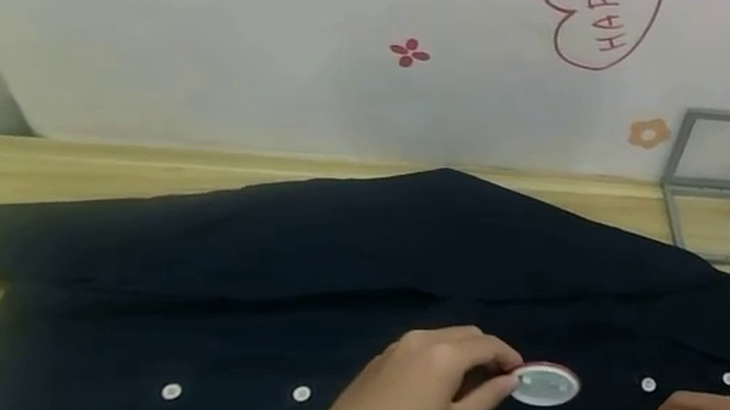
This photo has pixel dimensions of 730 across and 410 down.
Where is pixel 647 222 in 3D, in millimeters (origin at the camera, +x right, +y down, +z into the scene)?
(283, 21, 640)

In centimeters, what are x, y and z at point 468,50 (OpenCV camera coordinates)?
(9.1, -15.5, 59.9)

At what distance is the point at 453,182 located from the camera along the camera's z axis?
70.7cm

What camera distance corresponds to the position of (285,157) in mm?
716

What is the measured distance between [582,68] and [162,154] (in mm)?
427

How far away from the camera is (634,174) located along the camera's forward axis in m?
0.68

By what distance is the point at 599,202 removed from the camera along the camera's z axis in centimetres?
66.4

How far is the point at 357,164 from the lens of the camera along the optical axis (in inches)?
27.70

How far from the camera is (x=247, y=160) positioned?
2.389 ft

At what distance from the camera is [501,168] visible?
0.70m

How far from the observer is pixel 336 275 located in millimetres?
609

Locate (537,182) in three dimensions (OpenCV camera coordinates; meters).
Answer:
(0.180, -0.027, 0.694)

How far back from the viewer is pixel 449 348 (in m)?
0.38
